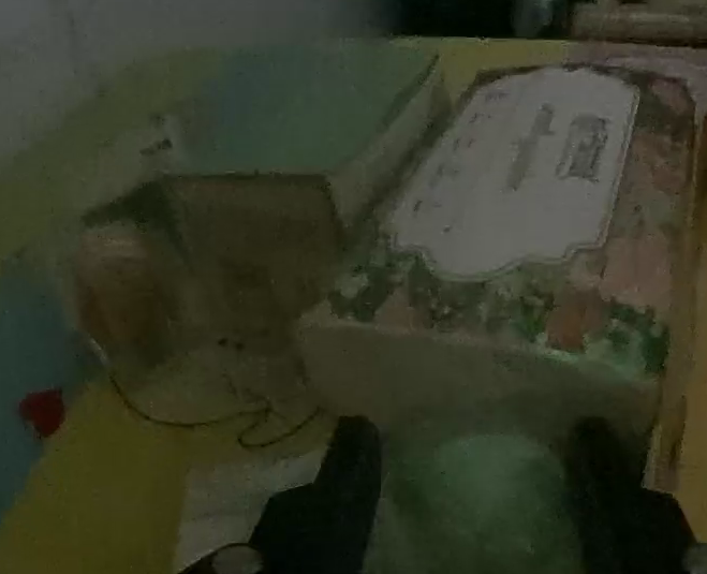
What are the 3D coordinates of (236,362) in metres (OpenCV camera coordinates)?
(-0.041, 0.026, 0.225)

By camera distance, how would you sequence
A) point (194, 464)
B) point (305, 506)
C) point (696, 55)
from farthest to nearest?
point (696, 55)
point (194, 464)
point (305, 506)

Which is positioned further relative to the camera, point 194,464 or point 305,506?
point 194,464

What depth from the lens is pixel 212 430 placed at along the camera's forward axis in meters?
0.204

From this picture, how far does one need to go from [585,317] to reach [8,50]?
18.87 inches

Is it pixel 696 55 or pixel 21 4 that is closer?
pixel 696 55

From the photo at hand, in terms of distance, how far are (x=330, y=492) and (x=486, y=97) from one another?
0.155 metres

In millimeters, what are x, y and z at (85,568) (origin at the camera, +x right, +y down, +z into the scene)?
(-84, 83, 175)

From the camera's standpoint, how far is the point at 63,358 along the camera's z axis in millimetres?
253

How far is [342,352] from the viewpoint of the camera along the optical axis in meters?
0.154

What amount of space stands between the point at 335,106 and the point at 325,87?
20 mm

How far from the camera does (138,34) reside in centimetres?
55.5

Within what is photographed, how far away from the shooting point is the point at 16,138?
18.12 inches

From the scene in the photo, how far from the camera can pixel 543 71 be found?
21.6cm

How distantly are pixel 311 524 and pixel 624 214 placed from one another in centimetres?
10.7

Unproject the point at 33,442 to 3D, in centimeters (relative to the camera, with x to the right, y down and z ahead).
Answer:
(-12.0, 5.7, 22.0)

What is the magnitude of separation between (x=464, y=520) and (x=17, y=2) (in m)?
0.502

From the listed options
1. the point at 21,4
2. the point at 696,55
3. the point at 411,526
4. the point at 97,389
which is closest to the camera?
the point at 411,526

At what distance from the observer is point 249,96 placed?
414mm

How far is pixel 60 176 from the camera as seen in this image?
0.400 metres

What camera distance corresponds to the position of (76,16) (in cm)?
48.7

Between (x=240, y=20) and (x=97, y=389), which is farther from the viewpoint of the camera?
(x=240, y=20)
